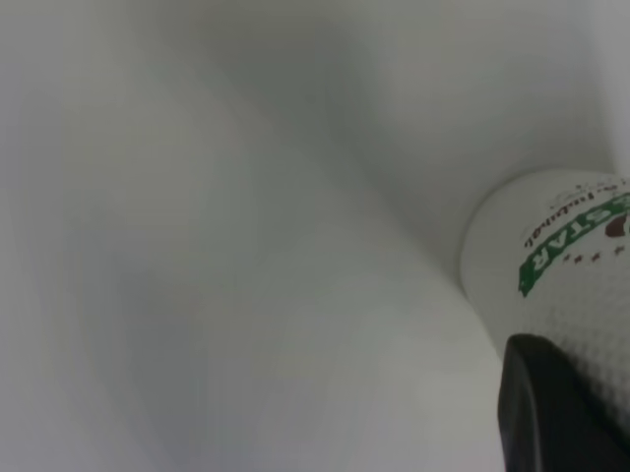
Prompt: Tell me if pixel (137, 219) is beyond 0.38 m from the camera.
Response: no

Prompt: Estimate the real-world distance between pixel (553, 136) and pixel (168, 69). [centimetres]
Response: It's about 13.0 cm.

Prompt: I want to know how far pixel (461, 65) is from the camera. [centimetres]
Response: Its depth is about 19.9 cm.

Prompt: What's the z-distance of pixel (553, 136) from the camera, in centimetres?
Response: 20.8 cm from the camera.

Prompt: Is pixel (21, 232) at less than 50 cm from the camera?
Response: yes

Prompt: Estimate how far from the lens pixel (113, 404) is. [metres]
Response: The camera is 0.228 m from pixel (113, 404).

